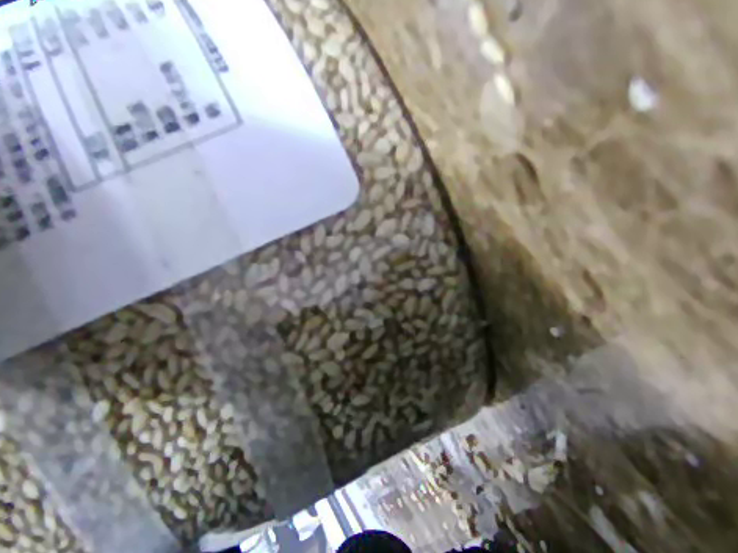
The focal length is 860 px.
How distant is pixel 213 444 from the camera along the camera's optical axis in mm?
95

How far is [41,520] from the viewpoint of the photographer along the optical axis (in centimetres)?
9.4

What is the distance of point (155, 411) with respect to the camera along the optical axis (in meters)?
0.091

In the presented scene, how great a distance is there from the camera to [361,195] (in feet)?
0.306

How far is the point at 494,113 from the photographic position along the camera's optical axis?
0.082 meters

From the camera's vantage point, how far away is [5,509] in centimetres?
9.2

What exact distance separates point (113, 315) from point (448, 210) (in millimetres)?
39

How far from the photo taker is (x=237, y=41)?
9.7 cm

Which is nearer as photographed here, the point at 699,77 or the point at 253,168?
the point at 699,77

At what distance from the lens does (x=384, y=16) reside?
94mm

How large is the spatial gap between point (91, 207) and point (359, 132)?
0.098 feet

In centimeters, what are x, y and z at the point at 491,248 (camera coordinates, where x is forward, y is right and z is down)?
(9.6, 1.4, -0.3)

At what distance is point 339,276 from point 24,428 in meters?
0.037

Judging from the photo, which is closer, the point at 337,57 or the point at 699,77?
the point at 699,77

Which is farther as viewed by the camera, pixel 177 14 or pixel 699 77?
pixel 177 14

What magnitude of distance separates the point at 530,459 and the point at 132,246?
0.067 meters

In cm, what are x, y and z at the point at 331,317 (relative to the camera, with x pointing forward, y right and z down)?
(9.4, -0.4, 0.4)

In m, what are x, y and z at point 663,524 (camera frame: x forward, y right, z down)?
(0.090, 0.030, 0.026)

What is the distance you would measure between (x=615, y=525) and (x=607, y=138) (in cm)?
5.5

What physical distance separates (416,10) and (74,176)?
40 mm

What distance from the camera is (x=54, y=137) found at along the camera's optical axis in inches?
3.56
